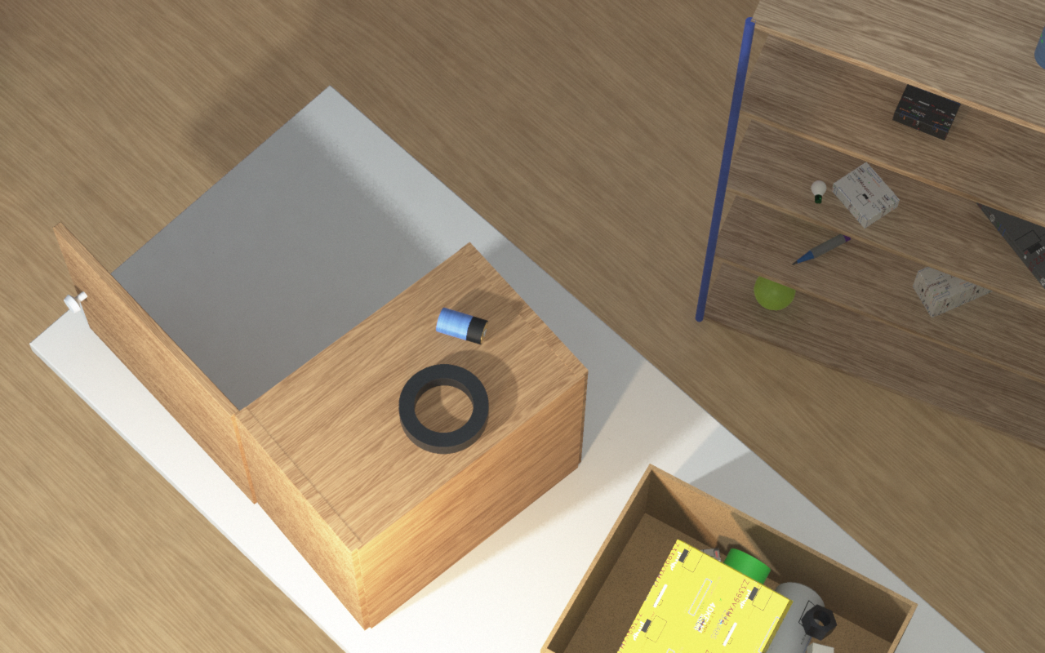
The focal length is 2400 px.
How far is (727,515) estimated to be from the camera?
10.579 feet

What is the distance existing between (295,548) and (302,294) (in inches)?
15.55

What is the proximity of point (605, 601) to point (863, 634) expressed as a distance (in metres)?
0.357

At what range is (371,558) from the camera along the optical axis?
3.080 m

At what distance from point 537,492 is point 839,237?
1133 millimetres

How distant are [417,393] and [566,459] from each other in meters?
0.338

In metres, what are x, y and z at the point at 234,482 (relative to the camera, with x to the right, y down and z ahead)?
(-0.406, 0.221, 3.391)

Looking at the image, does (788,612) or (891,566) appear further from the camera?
(891,566)

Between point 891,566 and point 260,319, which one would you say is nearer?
point 260,319

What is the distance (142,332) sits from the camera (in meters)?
3.194

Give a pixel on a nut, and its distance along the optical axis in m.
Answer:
(815, 628), 3.166 m

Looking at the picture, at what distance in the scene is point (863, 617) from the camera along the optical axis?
3277 mm

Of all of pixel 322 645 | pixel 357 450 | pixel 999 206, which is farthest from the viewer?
pixel 322 645

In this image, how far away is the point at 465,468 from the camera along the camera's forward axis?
3067mm

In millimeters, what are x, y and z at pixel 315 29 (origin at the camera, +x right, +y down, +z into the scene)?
(-413, -592, 4795)

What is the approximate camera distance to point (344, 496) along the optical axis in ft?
10.000

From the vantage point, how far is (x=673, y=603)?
3.104 m

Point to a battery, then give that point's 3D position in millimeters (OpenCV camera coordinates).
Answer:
(461, 326), at (-79, -1, 3115)

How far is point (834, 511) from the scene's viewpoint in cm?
437.0
